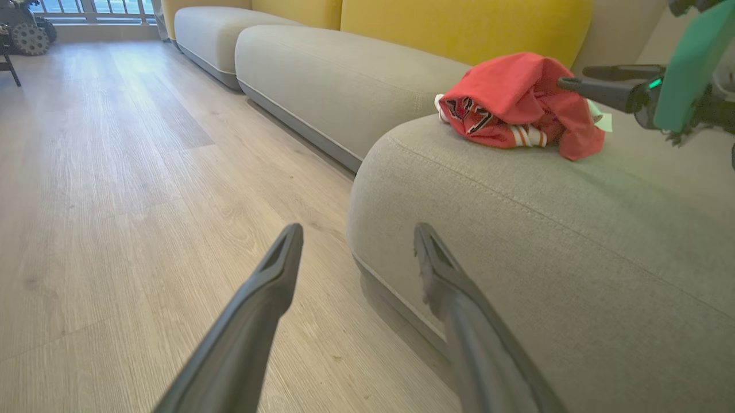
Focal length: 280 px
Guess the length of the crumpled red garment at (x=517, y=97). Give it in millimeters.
roughly 159 mm
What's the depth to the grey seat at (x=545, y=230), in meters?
roughly 0.274 m
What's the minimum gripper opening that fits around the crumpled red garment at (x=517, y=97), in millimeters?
roughly 106 mm
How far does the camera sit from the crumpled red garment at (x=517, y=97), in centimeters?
roughly 31.2 cm
